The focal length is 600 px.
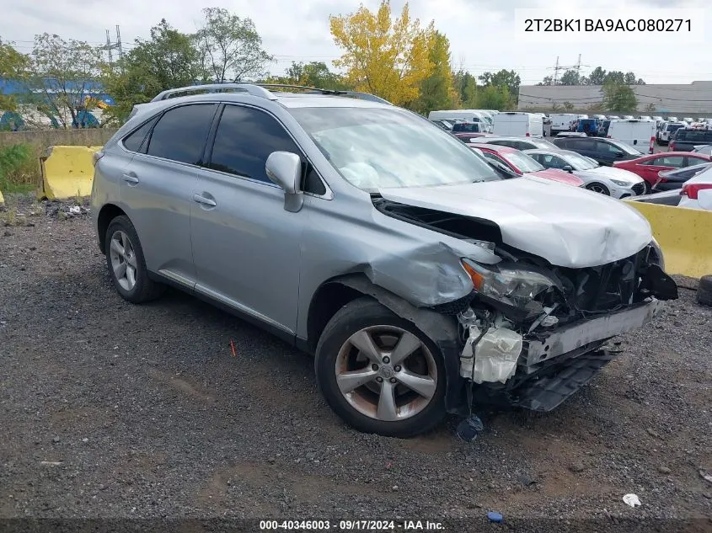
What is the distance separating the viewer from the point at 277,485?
116 inches

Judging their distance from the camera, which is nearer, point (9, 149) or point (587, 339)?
point (587, 339)

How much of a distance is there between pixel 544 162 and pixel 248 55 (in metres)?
22.7

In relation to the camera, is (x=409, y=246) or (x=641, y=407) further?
(x=641, y=407)

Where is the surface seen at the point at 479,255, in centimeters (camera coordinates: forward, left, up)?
(299, -62, 5)

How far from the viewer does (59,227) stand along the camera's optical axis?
8.55m

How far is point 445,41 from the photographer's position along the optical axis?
46.3 metres

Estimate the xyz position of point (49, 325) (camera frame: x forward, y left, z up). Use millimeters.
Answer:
(4965, 2545, -489)

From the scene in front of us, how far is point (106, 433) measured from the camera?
337 centimetres

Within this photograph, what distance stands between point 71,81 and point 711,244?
21.4 metres

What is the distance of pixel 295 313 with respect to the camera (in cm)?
366

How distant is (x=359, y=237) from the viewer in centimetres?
327

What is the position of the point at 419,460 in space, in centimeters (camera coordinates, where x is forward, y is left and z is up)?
(316, -33, -102)

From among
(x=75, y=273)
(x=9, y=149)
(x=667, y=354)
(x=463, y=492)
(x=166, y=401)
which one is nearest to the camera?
(x=463, y=492)

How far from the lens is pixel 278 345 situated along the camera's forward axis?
15.2 ft

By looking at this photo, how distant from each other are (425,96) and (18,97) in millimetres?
32378

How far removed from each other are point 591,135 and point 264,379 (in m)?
42.3

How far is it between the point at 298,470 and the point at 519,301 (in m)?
1.41

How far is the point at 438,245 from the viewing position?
9.84ft

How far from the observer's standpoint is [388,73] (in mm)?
32500

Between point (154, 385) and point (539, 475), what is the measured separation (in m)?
2.46

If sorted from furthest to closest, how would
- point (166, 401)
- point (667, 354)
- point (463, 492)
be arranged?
point (667, 354)
point (166, 401)
point (463, 492)
